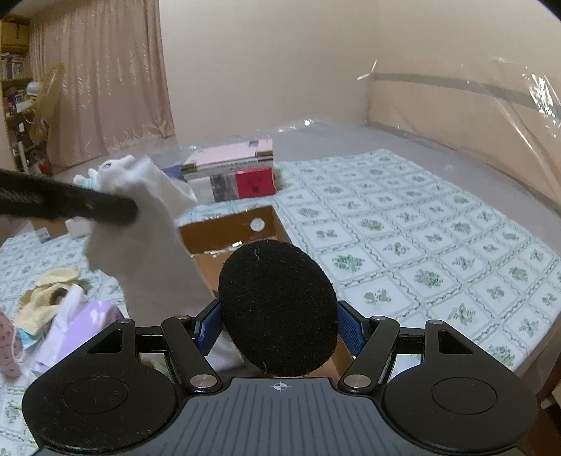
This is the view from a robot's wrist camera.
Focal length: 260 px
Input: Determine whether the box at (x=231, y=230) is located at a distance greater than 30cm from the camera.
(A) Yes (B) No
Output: (A) Yes
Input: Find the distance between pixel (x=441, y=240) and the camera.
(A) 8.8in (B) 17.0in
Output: (B) 17.0in
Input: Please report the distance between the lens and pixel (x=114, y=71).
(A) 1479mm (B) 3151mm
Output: (A) 1479mm
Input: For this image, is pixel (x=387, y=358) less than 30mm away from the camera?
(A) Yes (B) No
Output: (B) No
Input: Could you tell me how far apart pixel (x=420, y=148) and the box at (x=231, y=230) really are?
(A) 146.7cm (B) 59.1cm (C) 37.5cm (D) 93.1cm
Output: (D) 93.1cm
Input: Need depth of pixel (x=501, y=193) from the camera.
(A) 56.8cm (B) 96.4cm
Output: (A) 56.8cm
